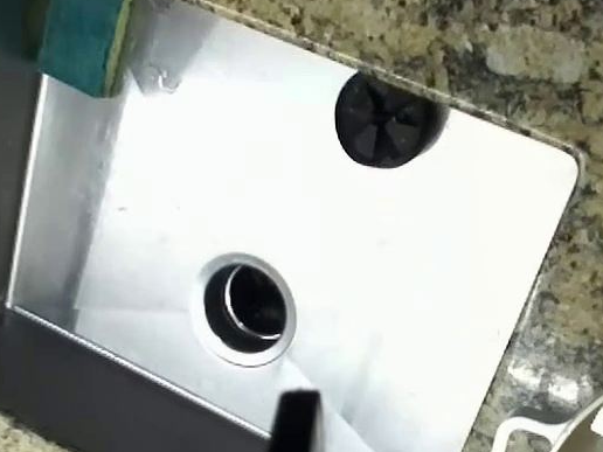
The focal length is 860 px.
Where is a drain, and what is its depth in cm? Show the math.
Pixel: (247, 298)
Opposite edges: (247, 256), (247, 364)
Apparent size = 364 - 256 = 108 px
Physical size ~ 10.7 cm
Distance from the camera = focal length * physical size / apparent size = 860 * 10.7 / 108 = 85.2 cm
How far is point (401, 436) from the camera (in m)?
0.804
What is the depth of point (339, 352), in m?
0.804
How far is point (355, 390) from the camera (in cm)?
80.8
